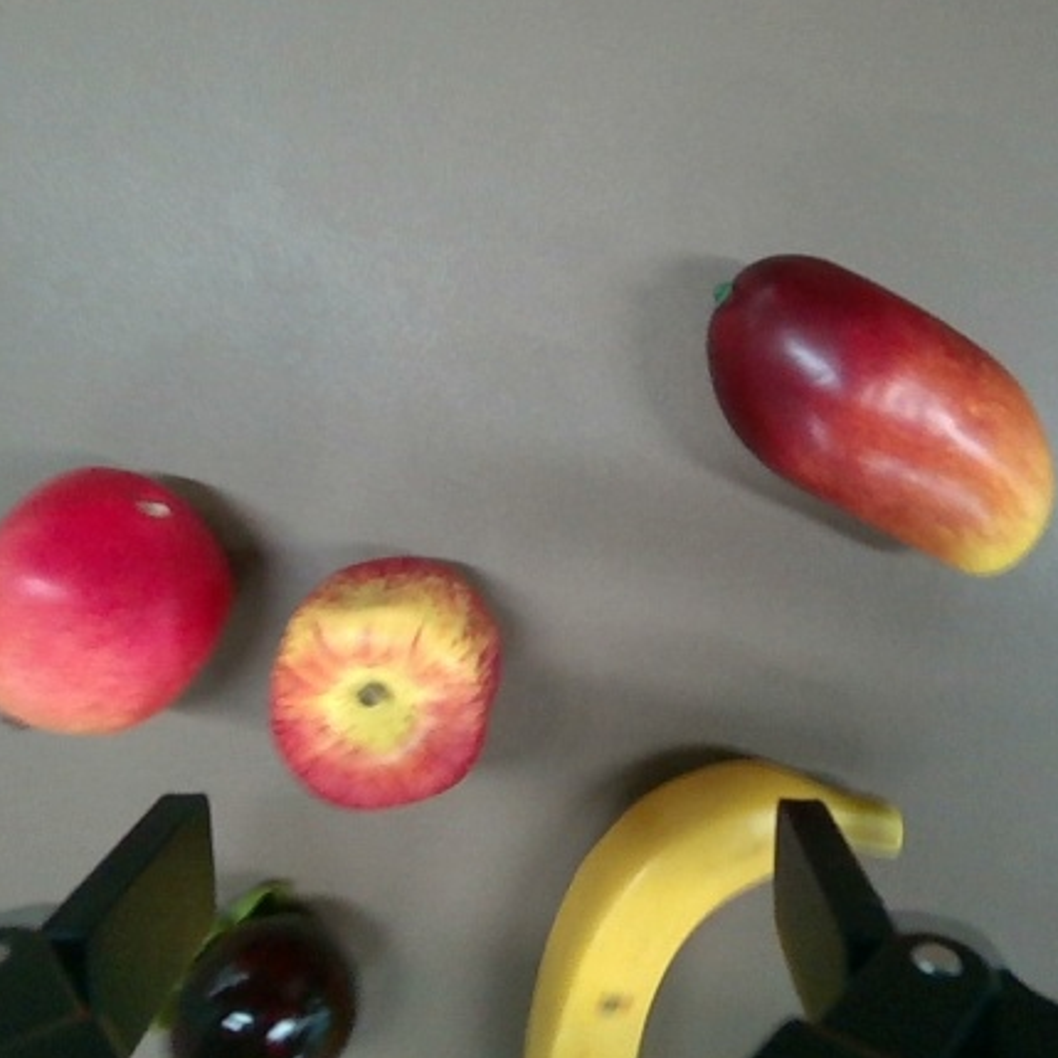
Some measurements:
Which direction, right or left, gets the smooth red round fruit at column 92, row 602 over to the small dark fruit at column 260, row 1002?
Right.

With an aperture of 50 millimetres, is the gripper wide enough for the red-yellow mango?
No.

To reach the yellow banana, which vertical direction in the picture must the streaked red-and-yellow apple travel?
Down.

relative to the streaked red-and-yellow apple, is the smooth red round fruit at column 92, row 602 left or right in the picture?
Left.

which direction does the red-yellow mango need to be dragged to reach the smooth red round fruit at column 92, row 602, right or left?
Left.

